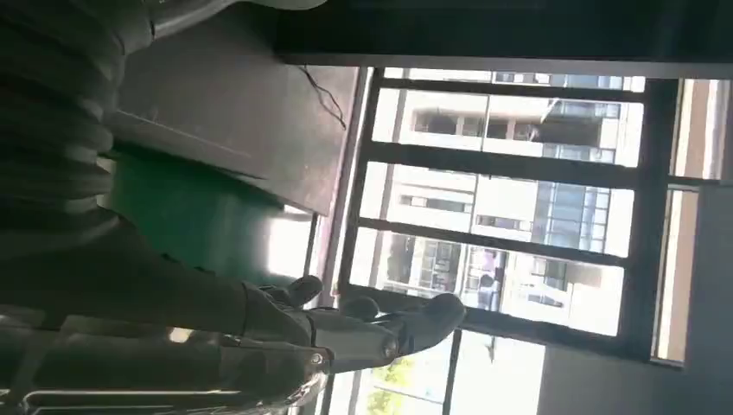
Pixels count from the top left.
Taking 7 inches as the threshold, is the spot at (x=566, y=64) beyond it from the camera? yes
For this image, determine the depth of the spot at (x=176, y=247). 15.3 inches
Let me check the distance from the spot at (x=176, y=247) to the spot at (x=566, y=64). 16.6 inches
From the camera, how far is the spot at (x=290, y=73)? 19.3 inches
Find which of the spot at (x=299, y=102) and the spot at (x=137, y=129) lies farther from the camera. the spot at (x=299, y=102)
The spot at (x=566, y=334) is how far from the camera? 72.7 inches
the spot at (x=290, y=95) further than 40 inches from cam no
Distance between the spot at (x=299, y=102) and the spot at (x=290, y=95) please 1.4 inches
